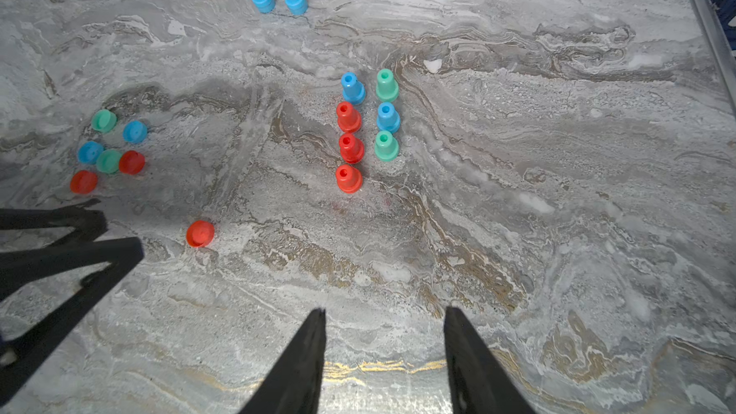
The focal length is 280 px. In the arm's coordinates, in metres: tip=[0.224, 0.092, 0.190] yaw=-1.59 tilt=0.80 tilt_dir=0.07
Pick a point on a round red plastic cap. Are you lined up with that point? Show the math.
Round red plastic cap: pixel (201, 229)
Spot straight below the gripper: (406, 291)
Offset right in the picture ~ -0.217 m
Offset up in the picture ~ 0.053 m
Picture right, in the arm's axes = (cos(yaw), sin(yaw)) = (cos(-1.59), sin(-1.59)) = (-0.019, -1.000)
Picture up, in the arm's axes = (-sin(yaw), cos(yaw)) = (1.000, -0.019)
Move = offset right * picture right + offset up * picture up = -0.217 * (-0.019, -1.000) + 0.053 * (1.000, -0.019) = (0.057, 0.216) m
New position = tip + move = (0.224, 0.092) + (0.057, 0.216) = (0.281, 0.308) m
Distance to move = sqrt(0.057**2 + 0.216**2) = 0.223 m
Lined up (within 0.02 m)? 0.223 >= 0.02, so no
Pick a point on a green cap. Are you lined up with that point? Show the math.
Green cap: pixel (387, 146)
Spot straight below the gripper: (406, 291)
Offset right in the picture ~ -0.016 m
Offset up in the picture ~ 0.124 m
Picture right, in the arm's axes = (cos(yaw), sin(yaw)) = (cos(-1.59), sin(-1.59)) = (-0.019, -1.000)
Picture up, in the arm's axes = (-sin(yaw), cos(yaw)) = (1.000, -0.019)
Move = offset right * picture right + offset up * picture up = -0.016 * (-0.019, -1.000) + 0.124 * (1.000, -0.019) = (0.124, 0.014) m
New position = tip + move = (0.224, 0.092) + (0.124, 0.014) = (0.348, 0.106) m
Distance to move = sqrt(0.124**2 + 0.014**2) = 0.125 m
Lined up (within 0.02 m)? 0.125 >= 0.02, so no
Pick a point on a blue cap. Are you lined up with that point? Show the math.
Blue cap: pixel (134, 134)
Spot straight below the gripper: (406, 291)
Offset right in the picture ~ -0.327 m
Offset up in the picture ~ 0.159 m
Picture right, in the arm's axes = (cos(yaw), sin(yaw)) = (cos(-1.59), sin(-1.59)) = (-0.019, -1.000)
Picture up, in the arm's axes = (-sin(yaw), cos(yaw)) = (1.000, -0.019)
Move = offset right * picture right + offset up * picture up = -0.327 * (-0.019, -1.000) + 0.159 * (1.000, -0.019) = (0.165, 0.324) m
New position = tip + move = (0.224, 0.092) + (0.165, 0.324) = (0.389, 0.416) m
Distance to move = sqrt(0.165**2 + 0.324**2) = 0.364 m
Lined up (within 0.02 m)? 0.364 >= 0.02, so no
